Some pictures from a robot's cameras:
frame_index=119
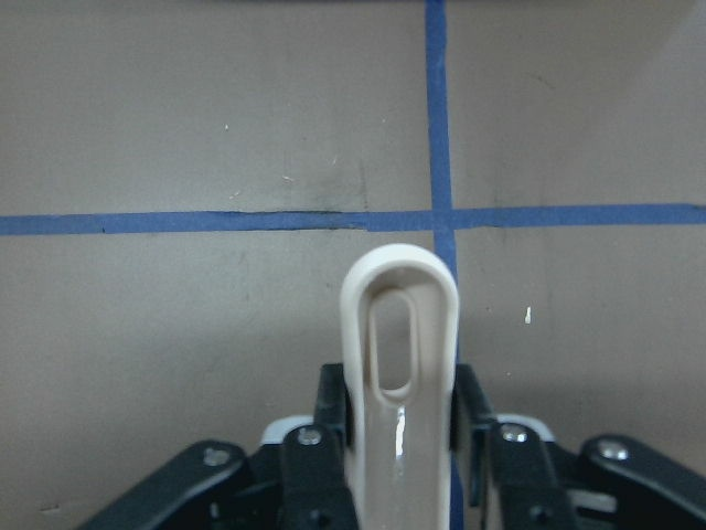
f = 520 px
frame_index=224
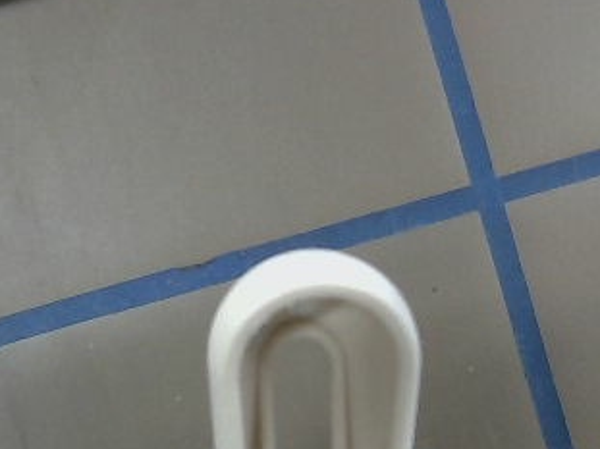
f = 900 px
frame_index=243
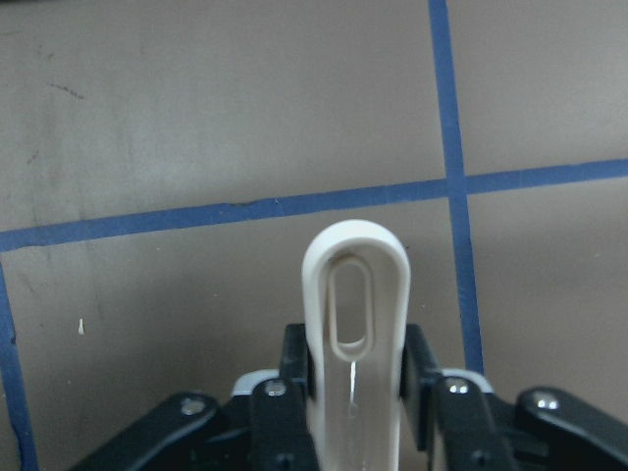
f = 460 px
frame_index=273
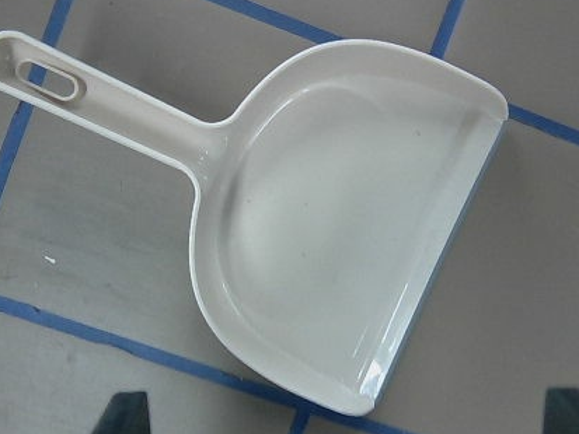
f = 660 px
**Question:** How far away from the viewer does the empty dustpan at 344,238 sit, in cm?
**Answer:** 43.6

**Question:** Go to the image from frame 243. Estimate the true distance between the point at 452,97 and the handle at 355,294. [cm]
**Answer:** 11.3

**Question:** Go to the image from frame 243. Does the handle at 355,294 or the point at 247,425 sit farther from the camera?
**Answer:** handle at 355,294

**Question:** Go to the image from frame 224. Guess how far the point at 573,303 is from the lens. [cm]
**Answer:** 34.1

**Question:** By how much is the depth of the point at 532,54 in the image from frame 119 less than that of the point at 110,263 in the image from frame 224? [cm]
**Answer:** 6.6

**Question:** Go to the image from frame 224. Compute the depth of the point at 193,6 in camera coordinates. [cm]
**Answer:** 33.4

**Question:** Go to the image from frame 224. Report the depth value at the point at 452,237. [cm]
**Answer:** 33.8

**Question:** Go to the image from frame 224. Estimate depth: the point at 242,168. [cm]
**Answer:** 33.2

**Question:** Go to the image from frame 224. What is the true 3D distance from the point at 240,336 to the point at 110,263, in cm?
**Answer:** 20.3

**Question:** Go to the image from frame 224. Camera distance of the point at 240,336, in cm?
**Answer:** 13.0

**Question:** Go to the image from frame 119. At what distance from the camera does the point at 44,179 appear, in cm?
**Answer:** 26.0

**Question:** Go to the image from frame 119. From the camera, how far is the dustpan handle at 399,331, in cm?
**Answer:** 24.8

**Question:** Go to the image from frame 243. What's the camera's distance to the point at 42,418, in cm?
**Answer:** 23.3

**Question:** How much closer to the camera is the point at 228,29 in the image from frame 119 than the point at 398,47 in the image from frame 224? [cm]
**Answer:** 7.8

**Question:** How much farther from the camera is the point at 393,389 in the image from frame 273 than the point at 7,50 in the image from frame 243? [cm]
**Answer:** 22.2

